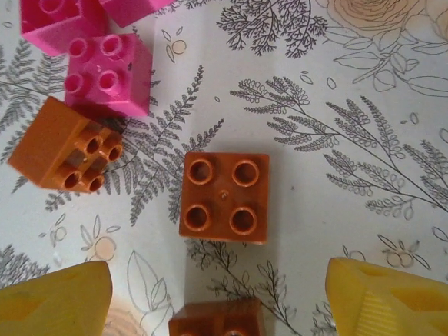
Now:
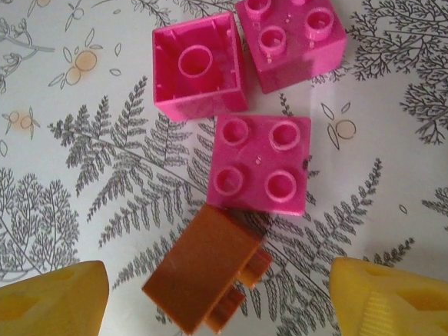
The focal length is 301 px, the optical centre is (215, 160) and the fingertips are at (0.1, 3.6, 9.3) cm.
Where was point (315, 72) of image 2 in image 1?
[154, 6]
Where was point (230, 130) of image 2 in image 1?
[75, 46]
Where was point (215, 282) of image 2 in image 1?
[55, 147]
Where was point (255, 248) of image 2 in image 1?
[82, 121]
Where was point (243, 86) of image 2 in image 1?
[89, 16]
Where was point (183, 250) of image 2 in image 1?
[34, 129]
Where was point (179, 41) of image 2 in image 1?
out of view
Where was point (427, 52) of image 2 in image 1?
out of view
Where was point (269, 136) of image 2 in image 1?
[100, 47]
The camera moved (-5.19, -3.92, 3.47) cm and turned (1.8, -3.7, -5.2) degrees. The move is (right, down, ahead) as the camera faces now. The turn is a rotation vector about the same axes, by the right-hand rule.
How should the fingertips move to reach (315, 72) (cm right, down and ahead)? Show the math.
Match in image 1: (154, 6)
Lens distortion: small
Corrected for the turn = (154, 6) rotated by (-1.8, 3.7, 5.2) degrees = (188, 15)
Parallax in x = 188 - 315 = -127 px
Pixels from centre = 188 - 215 = -27 px
Depth = (focal length * move right - pixels from centre * move ahead) / parallax = (301 * (-5.19) - (-27) * 3.47) / (-127) = (-1562.19 - (-93.69)) / (-127) = -1468.5 / (-127) = 11.6 cm
Right of the camera = (x - centre x) * depth / focal length = (315 - 215) * 11.6 / 301 = 3.9 cm
Down from the camera = (y - centre y) * depth / focal length = (72 - 160) * 11.6 / 301 = -3.4 cm
Offset = (right, down, depth) - fingertips = (3.9, -3.4, 11.6) - (0.1, 3.6, 9.3) = (3.8, -7.0, 2.3) cm
Between the fingers? no
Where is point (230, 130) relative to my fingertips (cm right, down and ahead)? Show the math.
Match in image 1: (75, 46)
Lens distortion: small
Corrected for the turn = (75, 46) rotated by (-1.8, 3.7, 5.2) degrees = (109, 49)
Parallax in x = 109 - 230 = -121 px
Pixels from centre = 109 - 215 = -106 px
Depth = (focal length * move right - pixels from centre * move ahead) / parallax = (301 * (-5.19) - (-106) * 3.47) / (-121) = (-1562.19 - (-367.82)) / (-121) = -1194.37 / (-121) = 9.9 cm
Right of the camera = (x - centre x) * depth / focal length = (230 - 215) * 9.9 / 301 = 0.5 cm
Down from the camera = (y - centre y) * depth / focal length = (130 - 160) * 9.9 / 301 = -1.0 cm
Offset = (right, down, depth) - fingertips = (0.5, -1.0, 9.9) - (0.1, 3.6, 9.3) = (0.4, -4.6, 0.6) cm
Between the fingers? no
